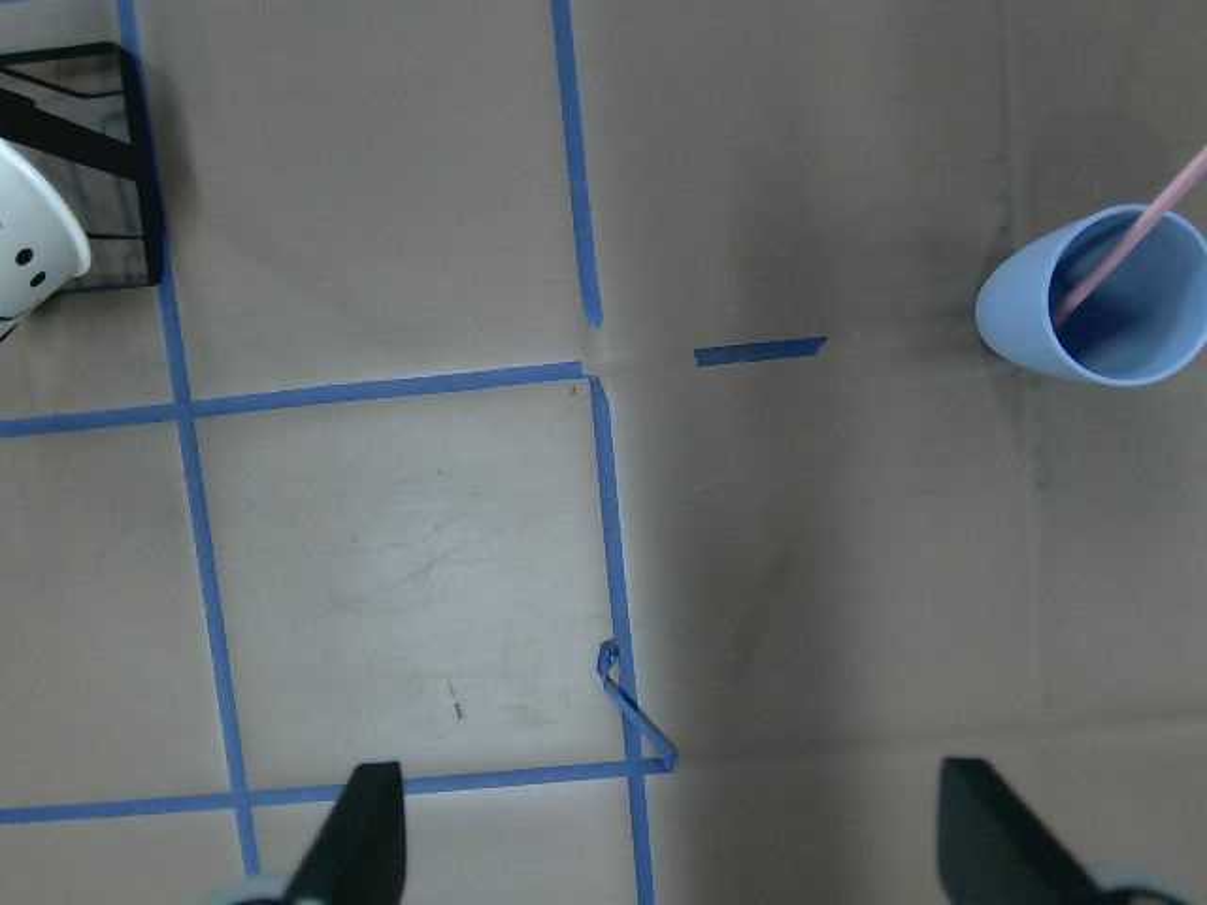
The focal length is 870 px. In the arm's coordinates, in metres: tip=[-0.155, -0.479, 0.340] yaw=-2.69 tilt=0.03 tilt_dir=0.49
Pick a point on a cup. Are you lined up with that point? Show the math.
Cup: pixel (1138, 330)
Spot straight below the gripper: (649, 492)
Offset right in the picture ≈ 0.234 m
Offset up in the picture ≈ 0.088 m
Picture right, in the arm's axes = (cos(yaw), sin(yaw)) = (cos(-2.69), sin(-2.69)) = (-0.900, -0.436)
Picture up, in the arm's axes = (-sin(yaw), cos(yaw)) = (0.436, -0.900)
Move = offset right × picture right + offset up × picture up = 0.234 × (-0.900, -0.436) + 0.088 × (0.436, -0.900) = (-0.172, -0.181) m
Target = tip + move = (-0.155, -0.479) + (-0.172, -0.181) = (-0.327, -0.660) m
Distance to move = √((-0.172)² + (-0.181)²) = 0.250 m
Lined up (within 0.02 m)? 0.250 ≥ 0.02, so no
